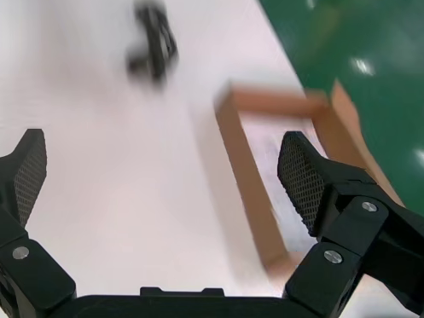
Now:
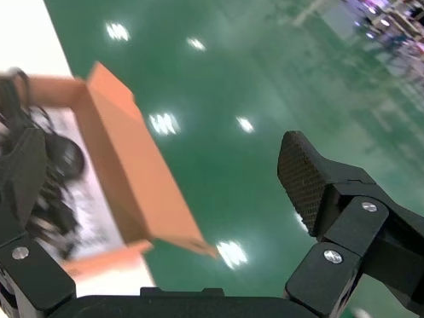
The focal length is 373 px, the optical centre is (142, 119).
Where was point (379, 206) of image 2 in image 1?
on the gripper
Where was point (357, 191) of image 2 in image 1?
on the gripper
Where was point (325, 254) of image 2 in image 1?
on the gripper
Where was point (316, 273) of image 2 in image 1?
on the gripper
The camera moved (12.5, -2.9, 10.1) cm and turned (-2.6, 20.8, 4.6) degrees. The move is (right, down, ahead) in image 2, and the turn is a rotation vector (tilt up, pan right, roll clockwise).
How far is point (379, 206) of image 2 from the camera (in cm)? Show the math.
In image 1: it moves with the camera, so can't triangulate
Estimated depth ≈ 9.9 cm
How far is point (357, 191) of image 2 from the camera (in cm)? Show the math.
In image 1: it moves with the camera, so can't triangulate
Estimated depth ≈ 10.9 cm
